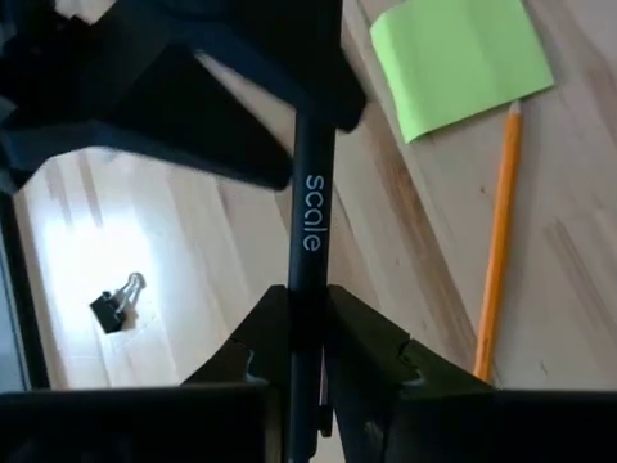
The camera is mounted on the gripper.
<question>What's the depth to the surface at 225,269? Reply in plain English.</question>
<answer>From where the picture was taken, the surface at 225,269 is about 11.8 inches away.</answer>
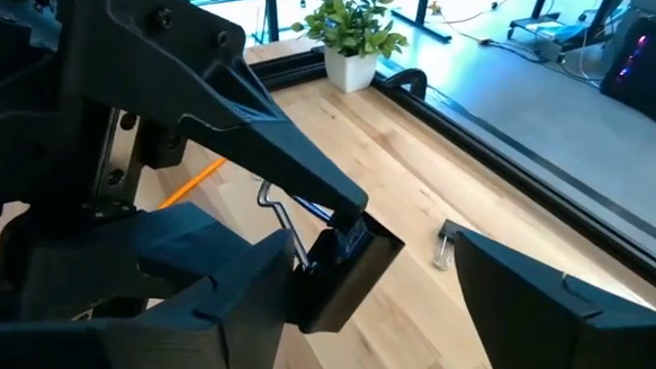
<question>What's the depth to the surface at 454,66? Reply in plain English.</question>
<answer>From where the picture was taken, the surface at 454,66 is about 109.1 inches away.</answer>
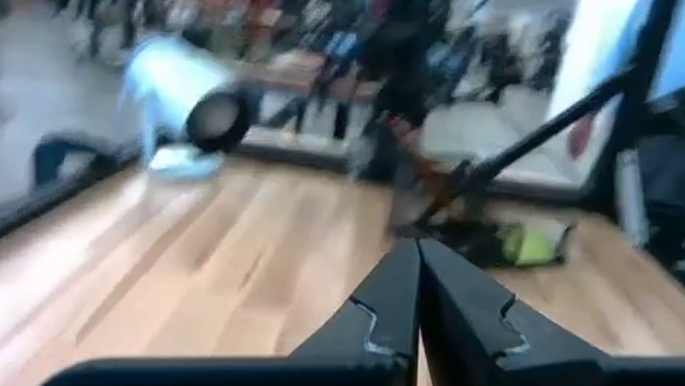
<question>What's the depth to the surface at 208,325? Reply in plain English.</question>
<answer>From where the picture was taken, the surface at 208,325 is about 15.2 inches away.</answer>
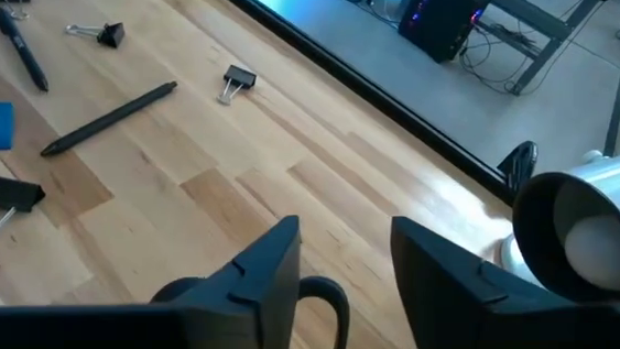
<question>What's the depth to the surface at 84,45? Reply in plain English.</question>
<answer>From where the picture was taken, the surface at 84,45 is about 15.4 inches away.</answer>
